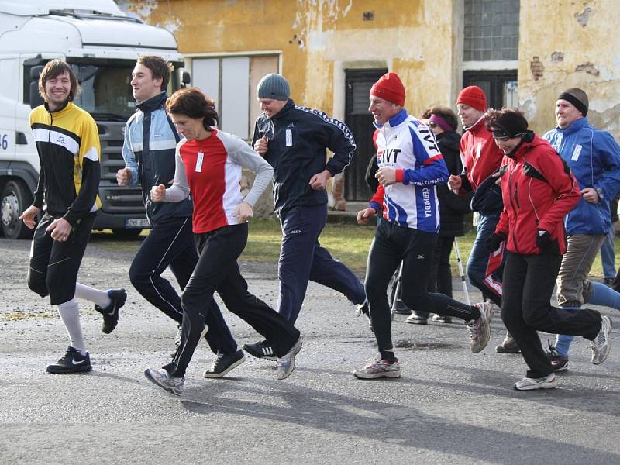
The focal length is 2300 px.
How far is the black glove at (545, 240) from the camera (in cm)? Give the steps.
Edge pixels: (543, 230), (543, 250)
Physical size: about 11.8 cm
Apparent size = 250 - 230 = 20 px
Distance = focal length * physical size / apparent size = 2300 * 11.8 / 20 = 1357.0 cm
